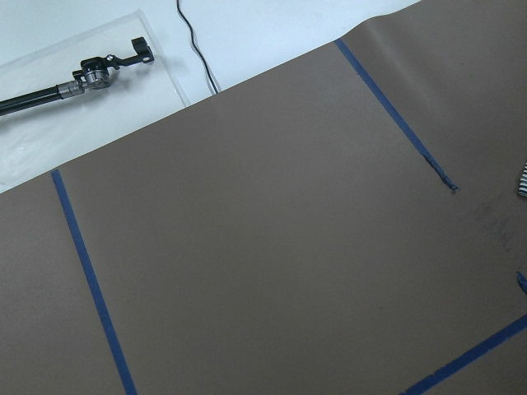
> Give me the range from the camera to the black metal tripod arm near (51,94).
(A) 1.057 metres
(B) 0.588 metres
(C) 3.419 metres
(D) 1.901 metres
B
